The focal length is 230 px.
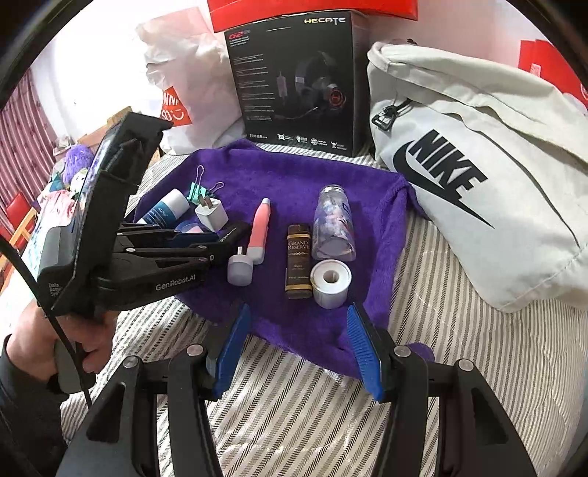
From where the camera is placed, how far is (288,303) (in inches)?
7.36

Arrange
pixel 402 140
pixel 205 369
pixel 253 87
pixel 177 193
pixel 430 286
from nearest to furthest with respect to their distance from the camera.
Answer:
1. pixel 205 369
2. pixel 430 286
3. pixel 402 140
4. pixel 177 193
5. pixel 253 87

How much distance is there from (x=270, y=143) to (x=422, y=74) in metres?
0.29

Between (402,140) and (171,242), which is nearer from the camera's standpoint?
(171,242)

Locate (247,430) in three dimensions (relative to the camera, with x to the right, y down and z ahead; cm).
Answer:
(-3.8, 13.6, 12.6)

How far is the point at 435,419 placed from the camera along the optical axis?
11.1 centimetres

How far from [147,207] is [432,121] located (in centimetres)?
37.8

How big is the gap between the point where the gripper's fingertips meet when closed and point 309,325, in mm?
51

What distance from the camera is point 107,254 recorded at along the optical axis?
0.09 metres

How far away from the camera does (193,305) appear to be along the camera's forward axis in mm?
185

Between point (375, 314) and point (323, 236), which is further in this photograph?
point (323, 236)

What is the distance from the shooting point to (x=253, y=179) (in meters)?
0.30

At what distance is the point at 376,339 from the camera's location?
3.33 inches

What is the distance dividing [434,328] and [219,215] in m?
0.25

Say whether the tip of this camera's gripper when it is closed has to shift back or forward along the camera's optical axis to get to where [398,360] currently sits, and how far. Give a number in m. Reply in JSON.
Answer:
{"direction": "back", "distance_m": 0.059}

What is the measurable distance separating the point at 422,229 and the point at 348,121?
18.5 cm

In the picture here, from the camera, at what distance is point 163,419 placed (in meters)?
0.13

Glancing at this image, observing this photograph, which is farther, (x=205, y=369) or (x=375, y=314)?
(x=375, y=314)

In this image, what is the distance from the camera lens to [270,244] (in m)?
0.23

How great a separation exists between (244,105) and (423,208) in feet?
1.10

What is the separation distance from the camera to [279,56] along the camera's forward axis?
0.777 ft

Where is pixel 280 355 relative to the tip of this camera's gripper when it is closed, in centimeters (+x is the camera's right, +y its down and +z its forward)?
(-1.6, 4.7, 3.4)

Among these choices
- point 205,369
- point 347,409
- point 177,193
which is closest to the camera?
point 205,369

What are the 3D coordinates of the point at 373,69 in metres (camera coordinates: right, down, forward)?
(0.087, -0.211, 0.190)

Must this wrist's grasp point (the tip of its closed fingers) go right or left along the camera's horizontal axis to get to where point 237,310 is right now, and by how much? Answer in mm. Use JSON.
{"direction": "left", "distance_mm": 31}

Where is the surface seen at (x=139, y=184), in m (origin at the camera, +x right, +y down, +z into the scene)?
(-0.082, -0.034, 0.092)

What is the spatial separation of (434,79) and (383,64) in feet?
0.19
